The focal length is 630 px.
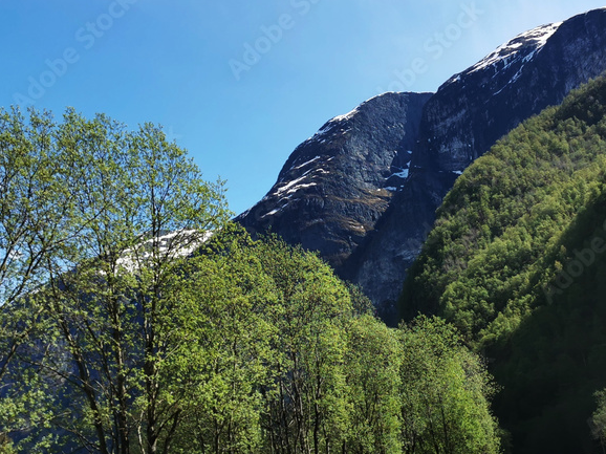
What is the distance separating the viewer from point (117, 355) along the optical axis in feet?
58.9

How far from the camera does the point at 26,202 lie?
1687 centimetres

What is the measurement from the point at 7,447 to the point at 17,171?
710 cm

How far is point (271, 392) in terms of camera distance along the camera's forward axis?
22070 mm

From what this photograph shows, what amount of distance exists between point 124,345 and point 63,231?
362 centimetres

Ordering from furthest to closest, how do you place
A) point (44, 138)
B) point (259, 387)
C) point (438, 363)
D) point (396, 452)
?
point (438, 363) > point (396, 452) > point (259, 387) > point (44, 138)

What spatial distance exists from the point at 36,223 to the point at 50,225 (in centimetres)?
38

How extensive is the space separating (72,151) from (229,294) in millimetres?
6437

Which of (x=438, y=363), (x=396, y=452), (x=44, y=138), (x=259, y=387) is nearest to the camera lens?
(x=44, y=138)

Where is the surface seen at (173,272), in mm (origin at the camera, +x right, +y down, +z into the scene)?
(-3829, 1378, 18968)

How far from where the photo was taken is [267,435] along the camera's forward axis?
37.4m

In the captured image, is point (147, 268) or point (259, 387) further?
point (259, 387)

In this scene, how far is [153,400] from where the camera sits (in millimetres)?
17603

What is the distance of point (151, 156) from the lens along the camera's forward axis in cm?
2022

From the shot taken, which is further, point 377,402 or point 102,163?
point 377,402

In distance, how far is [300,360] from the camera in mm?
30507

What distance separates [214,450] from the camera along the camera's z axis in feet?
91.4

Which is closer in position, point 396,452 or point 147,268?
point 147,268

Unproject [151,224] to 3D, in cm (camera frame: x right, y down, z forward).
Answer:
(-464, -2, 1979)

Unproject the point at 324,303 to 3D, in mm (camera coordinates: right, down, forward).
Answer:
(1048, 3679, 29675)

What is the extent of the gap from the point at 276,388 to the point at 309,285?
25.6 feet

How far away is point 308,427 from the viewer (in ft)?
111

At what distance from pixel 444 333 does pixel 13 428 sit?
44.5 metres
